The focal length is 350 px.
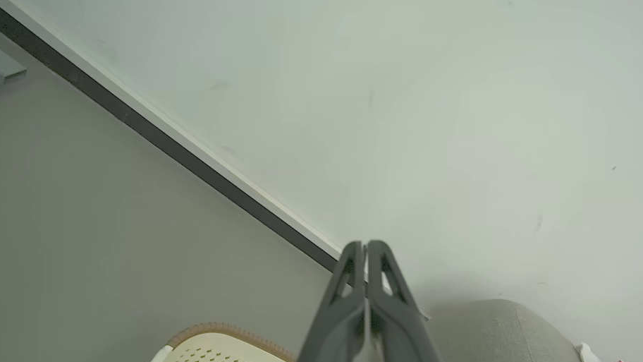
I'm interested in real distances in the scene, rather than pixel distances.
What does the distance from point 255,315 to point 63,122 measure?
476 mm

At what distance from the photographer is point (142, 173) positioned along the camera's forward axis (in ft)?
2.241

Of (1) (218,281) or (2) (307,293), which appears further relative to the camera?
(2) (307,293)

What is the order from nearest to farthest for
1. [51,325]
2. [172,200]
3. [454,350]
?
[51,325]
[454,350]
[172,200]

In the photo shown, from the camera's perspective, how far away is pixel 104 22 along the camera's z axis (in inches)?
25.69

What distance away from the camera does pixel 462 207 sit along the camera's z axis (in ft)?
2.270

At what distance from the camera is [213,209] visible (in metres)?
0.735

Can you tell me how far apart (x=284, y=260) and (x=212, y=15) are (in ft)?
1.586

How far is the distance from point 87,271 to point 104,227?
0.271 feet

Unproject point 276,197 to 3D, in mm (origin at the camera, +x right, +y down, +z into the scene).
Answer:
(-98, 38, 767)

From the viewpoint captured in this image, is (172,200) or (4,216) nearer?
(4,216)

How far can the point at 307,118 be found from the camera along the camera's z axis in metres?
0.663

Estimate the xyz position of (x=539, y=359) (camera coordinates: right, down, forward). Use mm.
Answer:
(364, 296, 508)

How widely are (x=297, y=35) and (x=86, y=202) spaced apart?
431 millimetres

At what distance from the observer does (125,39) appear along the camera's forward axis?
659 mm

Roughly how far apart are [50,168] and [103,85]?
197mm

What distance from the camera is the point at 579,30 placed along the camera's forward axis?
19.83 inches

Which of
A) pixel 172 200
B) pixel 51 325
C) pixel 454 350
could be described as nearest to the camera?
pixel 51 325

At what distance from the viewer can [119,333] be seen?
0.476 m

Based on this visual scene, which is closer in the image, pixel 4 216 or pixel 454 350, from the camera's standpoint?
pixel 4 216

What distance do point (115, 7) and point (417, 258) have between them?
749 millimetres

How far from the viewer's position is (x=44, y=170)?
22.35 inches

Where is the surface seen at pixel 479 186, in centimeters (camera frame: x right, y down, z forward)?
(31.2, 0.9, 66.1)
